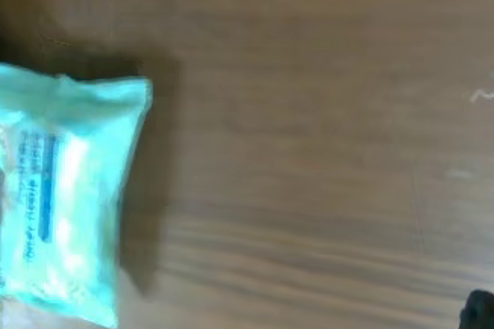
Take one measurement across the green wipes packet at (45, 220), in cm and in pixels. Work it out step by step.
Physical size ~ 11.3 cm
Endpoints: (37, 305), (61, 75)
Size in the image = sqrt((61 - 37)**2 + (305 - 75)**2) = 231 px
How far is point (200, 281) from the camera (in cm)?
25.3
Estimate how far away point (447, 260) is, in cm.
21.2
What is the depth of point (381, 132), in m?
0.207
